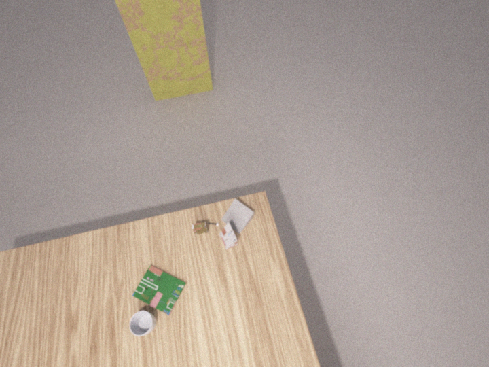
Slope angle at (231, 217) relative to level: 29°
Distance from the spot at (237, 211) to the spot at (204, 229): 125 mm
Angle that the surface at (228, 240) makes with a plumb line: 29°
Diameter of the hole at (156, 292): 27 mm
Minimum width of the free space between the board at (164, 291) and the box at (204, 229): 144 mm
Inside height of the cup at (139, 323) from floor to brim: 51 mm
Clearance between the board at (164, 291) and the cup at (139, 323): 17 mm
